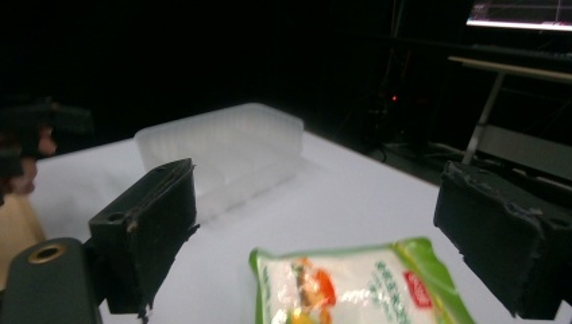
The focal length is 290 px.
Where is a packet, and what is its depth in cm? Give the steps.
Position in the image: (378, 284)
Opposite edges: (258, 280), (451, 280)
Size in pixels = 451 - 258 = 193 px
Real size ≈ 20.8 cm
Distance = focal length × real size / size in pixels = 290 × 20.8 / 193 = 31.3 cm
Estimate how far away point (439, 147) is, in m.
2.041
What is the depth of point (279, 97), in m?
1.496
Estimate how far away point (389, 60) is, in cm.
189.8
